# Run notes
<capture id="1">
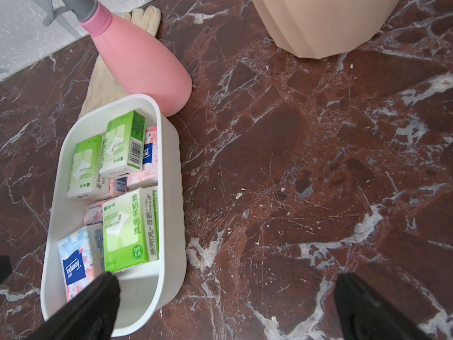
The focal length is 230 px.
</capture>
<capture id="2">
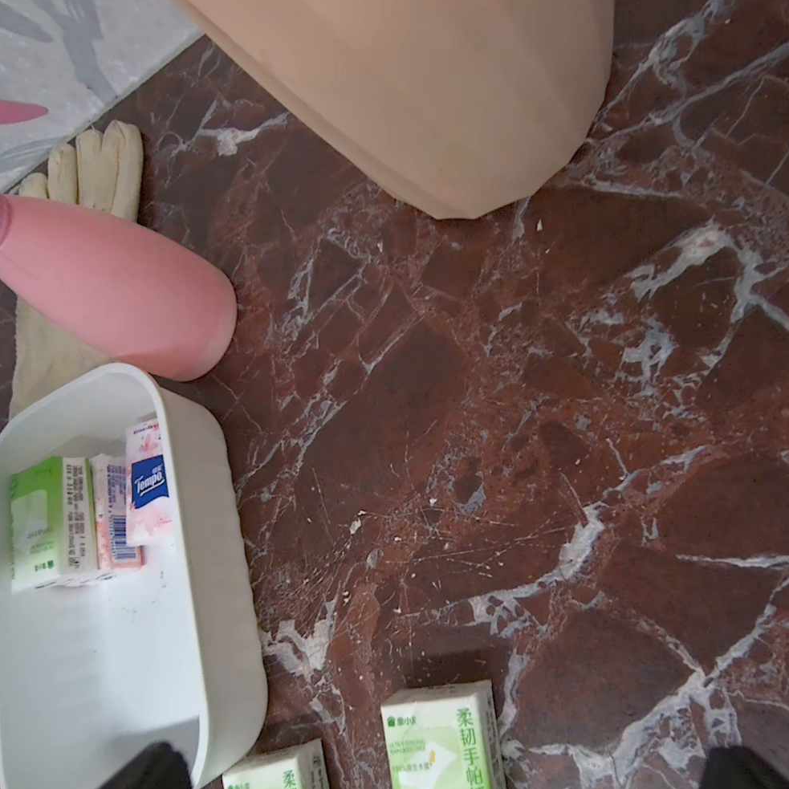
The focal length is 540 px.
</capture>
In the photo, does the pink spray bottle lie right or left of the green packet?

Left.

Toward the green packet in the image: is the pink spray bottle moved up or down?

Down.

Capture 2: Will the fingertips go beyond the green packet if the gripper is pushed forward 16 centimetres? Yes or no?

Yes.

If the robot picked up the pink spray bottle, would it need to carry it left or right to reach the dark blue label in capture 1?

Left.

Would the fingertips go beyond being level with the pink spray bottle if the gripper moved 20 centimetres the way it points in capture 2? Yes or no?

No.

